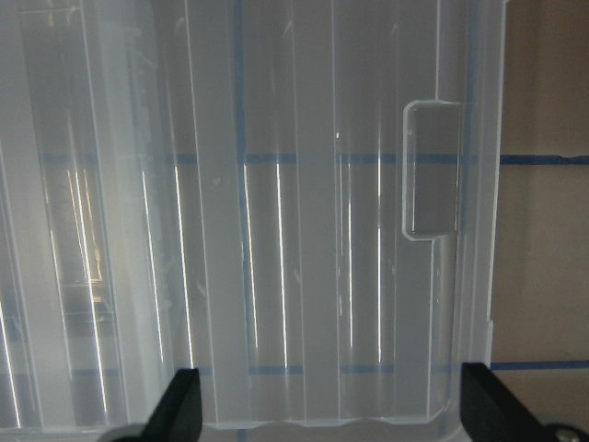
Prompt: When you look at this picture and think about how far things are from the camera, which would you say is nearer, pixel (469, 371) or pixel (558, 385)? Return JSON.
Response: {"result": "pixel (469, 371)"}

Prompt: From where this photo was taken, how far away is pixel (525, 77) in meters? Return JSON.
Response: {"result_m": 0.438}

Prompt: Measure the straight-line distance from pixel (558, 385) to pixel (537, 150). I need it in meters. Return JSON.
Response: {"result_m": 0.283}

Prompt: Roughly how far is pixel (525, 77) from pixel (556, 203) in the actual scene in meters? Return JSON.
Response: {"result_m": 0.139}

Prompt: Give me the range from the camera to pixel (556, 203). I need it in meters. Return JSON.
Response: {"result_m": 0.464}

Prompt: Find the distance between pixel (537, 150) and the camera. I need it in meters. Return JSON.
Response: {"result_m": 0.453}

